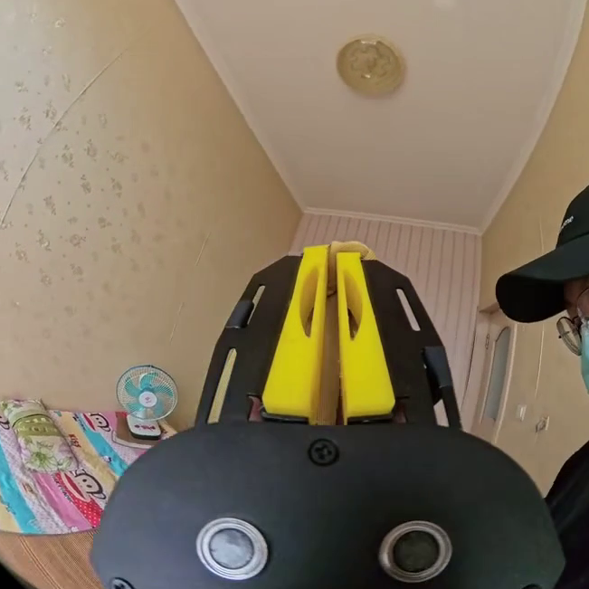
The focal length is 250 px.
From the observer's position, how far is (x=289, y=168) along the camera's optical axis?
7.954 feet

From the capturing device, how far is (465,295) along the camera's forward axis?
2.171 m

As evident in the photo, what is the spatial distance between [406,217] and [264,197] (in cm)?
157.0

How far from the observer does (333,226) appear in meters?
2.847

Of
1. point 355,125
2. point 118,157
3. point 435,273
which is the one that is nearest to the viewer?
point 118,157

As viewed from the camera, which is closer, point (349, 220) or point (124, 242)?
point (124, 242)

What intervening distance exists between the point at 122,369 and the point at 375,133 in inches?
99.97

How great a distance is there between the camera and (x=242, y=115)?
1886 mm

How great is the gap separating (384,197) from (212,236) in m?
1.732

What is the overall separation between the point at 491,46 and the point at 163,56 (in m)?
2.149

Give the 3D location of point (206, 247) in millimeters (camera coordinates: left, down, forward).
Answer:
(696, -349, 1936)

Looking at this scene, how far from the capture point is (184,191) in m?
1.645

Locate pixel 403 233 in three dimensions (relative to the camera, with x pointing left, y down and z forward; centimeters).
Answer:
(-117.8, -64.4, 254.6)

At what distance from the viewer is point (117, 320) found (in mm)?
1401

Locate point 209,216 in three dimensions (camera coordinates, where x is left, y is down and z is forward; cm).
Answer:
(67.9, -58.3, 189.1)

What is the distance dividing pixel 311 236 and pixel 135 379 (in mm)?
2275

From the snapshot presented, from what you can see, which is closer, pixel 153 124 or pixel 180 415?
pixel 153 124

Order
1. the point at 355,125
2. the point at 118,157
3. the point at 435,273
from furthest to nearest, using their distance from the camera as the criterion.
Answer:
1. the point at 435,273
2. the point at 355,125
3. the point at 118,157

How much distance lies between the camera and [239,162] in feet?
6.616

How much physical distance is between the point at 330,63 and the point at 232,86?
2.862 ft

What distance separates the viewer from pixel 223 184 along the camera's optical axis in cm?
194.0

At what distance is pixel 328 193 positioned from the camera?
102.44 inches
